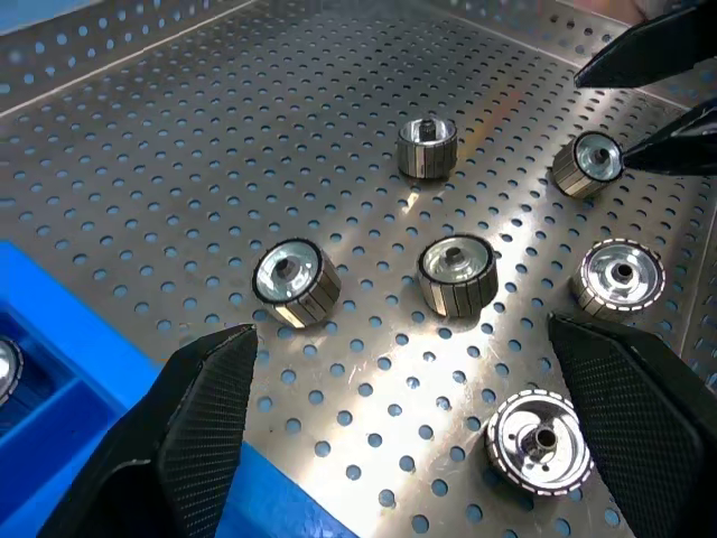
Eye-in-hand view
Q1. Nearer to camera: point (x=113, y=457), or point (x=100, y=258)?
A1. point (x=113, y=457)

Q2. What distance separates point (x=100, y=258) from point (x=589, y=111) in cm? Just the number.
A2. 37.7

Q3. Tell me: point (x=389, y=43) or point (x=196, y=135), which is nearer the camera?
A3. point (x=196, y=135)

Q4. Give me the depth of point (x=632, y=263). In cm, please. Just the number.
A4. 24.5

